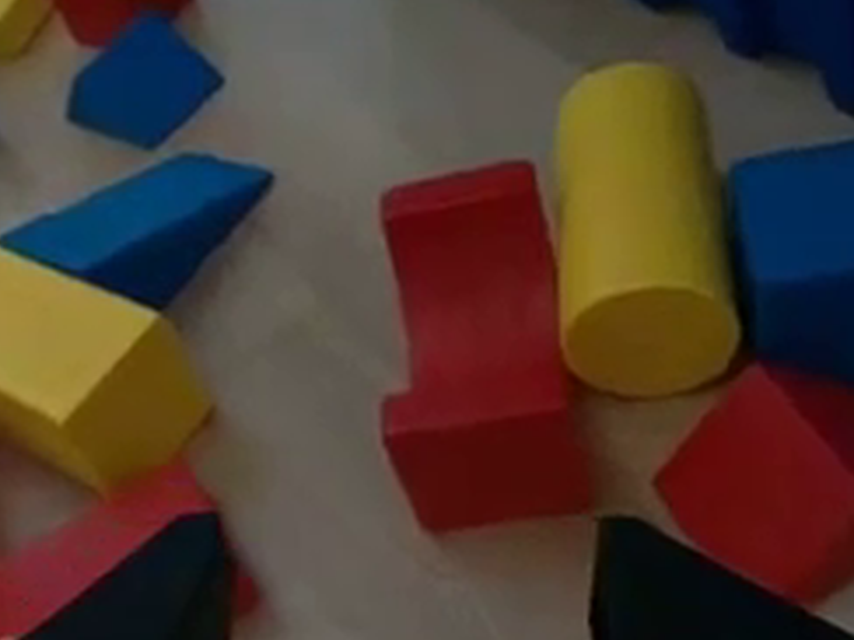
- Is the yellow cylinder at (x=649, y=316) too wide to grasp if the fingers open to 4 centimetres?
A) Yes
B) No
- B
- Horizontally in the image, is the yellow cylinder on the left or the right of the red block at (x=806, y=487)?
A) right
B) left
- B
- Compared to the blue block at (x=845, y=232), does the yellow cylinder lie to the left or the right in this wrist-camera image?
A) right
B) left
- B
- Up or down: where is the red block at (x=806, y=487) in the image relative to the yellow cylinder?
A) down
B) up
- A
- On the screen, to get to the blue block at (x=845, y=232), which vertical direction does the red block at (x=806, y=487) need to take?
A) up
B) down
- A
